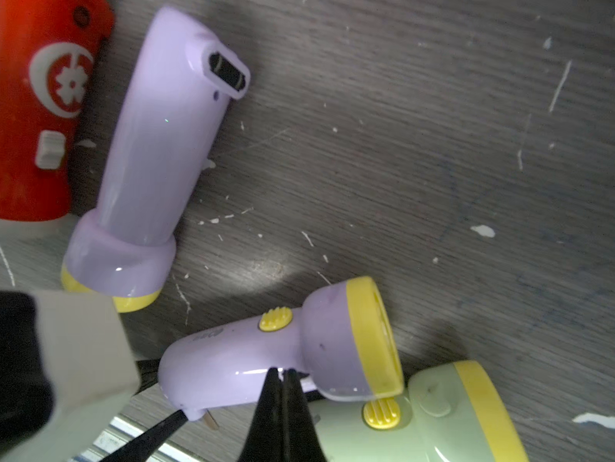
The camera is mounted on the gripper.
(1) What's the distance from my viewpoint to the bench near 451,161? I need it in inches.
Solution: Looks like 4.5in.
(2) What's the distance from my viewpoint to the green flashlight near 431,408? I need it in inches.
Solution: Looks like 4.3in.
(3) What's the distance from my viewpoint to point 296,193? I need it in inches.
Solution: Looks like 5.0in.
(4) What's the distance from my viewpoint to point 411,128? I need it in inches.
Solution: Looks like 4.5in.
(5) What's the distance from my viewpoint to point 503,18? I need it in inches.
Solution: Looks like 4.0in.
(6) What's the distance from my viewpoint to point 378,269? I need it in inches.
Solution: Looks like 5.1in.
